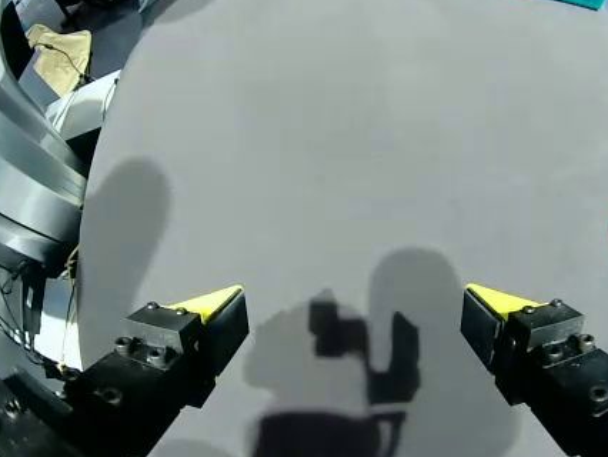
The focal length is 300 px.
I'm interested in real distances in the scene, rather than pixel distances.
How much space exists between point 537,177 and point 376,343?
0.219m

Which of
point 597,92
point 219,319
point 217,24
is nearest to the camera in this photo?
point 219,319

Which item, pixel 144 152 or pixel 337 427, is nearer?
pixel 337 427

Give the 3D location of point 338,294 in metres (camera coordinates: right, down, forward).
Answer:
(0.027, 0.054, 0.240)

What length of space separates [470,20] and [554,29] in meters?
0.163

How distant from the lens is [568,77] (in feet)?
0.804

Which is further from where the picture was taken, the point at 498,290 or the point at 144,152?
the point at 144,152

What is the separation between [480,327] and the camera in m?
0.092

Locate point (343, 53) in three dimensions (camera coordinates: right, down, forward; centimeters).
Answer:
(4.0, -20.1, 30.6)

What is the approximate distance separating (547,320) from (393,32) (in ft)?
1.202

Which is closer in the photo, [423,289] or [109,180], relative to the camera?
[423,289]

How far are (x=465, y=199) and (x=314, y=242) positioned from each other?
139mm

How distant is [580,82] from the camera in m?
0.240

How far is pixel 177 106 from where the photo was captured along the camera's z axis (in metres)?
0.327

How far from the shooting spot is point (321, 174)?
27.0cm

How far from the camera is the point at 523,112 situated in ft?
0.813

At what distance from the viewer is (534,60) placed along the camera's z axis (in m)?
0.261

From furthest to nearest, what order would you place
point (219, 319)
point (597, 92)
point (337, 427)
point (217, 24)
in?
point (217, 24) → point (597, 92) → point (337, 427) → point (219, 319)

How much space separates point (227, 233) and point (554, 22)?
1.863 feet

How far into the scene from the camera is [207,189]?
28.8cm

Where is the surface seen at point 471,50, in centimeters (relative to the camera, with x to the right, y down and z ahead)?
(20.0, -21.4, 28.0)

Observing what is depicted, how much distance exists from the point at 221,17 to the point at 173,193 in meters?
0.286

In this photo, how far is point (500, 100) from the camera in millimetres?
256
